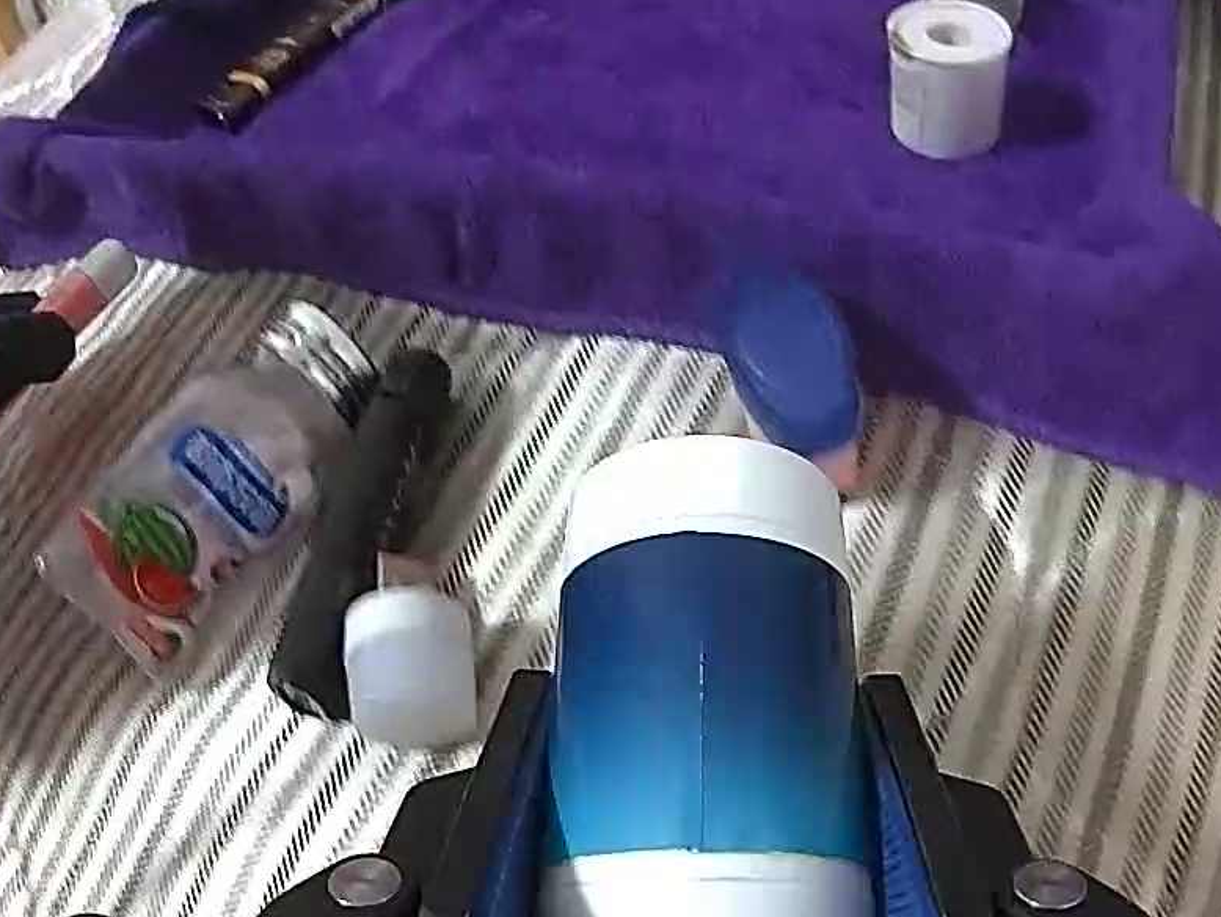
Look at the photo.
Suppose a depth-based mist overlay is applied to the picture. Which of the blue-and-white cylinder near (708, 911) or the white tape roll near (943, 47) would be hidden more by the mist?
The white tape roll

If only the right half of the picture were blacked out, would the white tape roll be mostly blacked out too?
Yes

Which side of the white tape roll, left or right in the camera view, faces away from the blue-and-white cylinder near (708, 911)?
Right

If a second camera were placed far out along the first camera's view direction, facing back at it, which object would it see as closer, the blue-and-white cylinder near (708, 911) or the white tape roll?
The white tape roll

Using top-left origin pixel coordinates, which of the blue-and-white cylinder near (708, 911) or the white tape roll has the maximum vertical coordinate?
The blue-and-white cylinder

